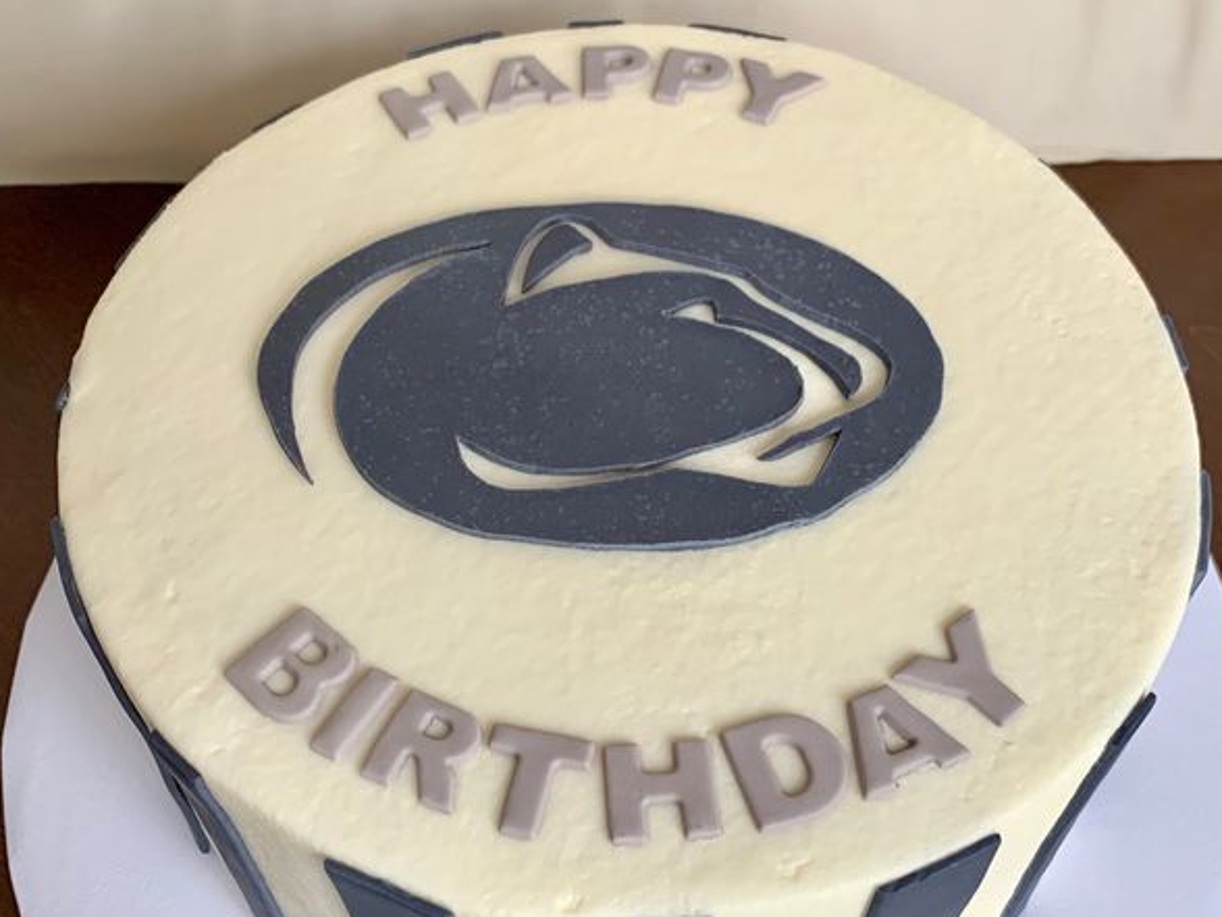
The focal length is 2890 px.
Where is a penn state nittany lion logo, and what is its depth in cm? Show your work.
Position in the image: (614, 373)
Edge pixels: (258, 360), (938, 385)
Size in the image = √((938 - 258)² + (385 - 360)²) = 680 px
True size ≈ 13.9 cm
Distance from the camera = focal length · true size / size in the image = 2890 · 13.9 / 680 = 59.1 cm
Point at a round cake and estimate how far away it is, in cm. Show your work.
Position in the image: (630, 539)
Edge pixels: (65, 473), (1179, 614)
Size in the image = √((1179 - 65)² + (614 - 473)²) = 1123 px
True size ≈ 22.0 cm
Distance from the camera = focal length · true size / size in the image = 2890 · 22.0 / 1123 = 56.6 cm
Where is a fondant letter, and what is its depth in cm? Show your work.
Position in the image: (763, 776)
Edge pixels: (722, 735), (838, 795)
Size in the image = √((838 - 722)² + (795 - 735)²) = 131 px
True size ≈ 2.4 cm
Distance from the camera = focal length · true size / size in the image = 2890 · 2.4 / 131 = 52.9 cm
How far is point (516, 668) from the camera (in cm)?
54.4
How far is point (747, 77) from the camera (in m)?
0.640
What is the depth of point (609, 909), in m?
0.520
